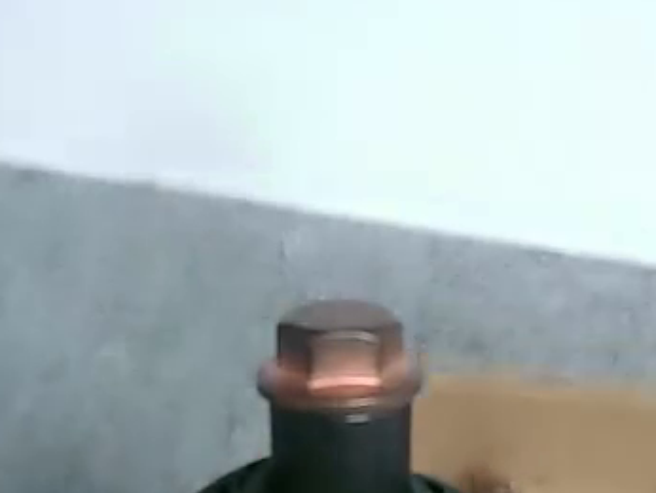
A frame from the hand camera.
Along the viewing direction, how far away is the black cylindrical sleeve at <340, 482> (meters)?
0.108 m
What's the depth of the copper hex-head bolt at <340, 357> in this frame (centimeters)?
10.5 cm
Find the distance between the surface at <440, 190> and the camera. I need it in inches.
16.9 in
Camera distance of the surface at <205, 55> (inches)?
16.3 in
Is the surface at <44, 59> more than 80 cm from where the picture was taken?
no
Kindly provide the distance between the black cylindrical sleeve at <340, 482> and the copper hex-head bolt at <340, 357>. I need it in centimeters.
1.7 cm
